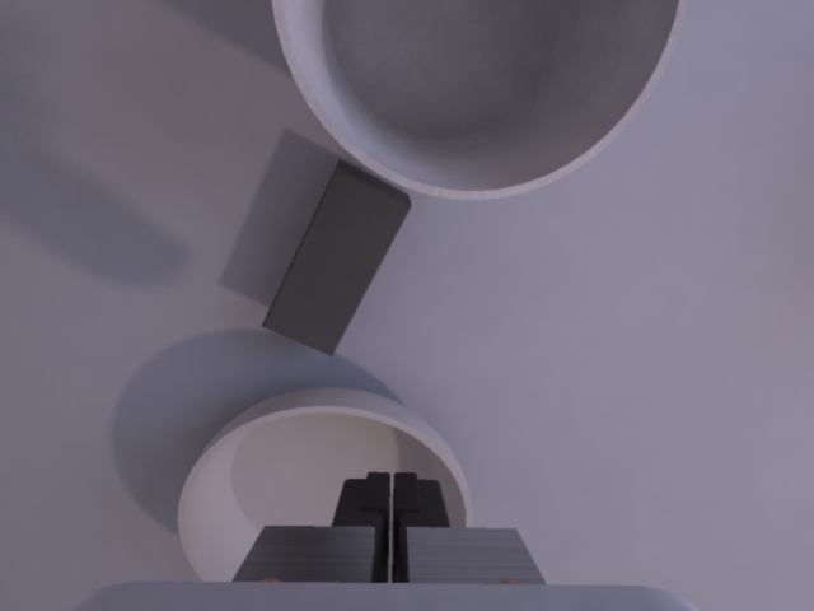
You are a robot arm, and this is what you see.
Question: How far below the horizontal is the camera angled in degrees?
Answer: 67

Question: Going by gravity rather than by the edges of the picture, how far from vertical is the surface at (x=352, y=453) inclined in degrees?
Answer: 90

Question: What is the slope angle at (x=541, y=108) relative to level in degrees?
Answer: 86

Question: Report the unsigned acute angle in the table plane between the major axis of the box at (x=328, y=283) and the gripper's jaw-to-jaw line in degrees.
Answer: 64

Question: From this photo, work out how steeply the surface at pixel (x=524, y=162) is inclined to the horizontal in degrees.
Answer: 87

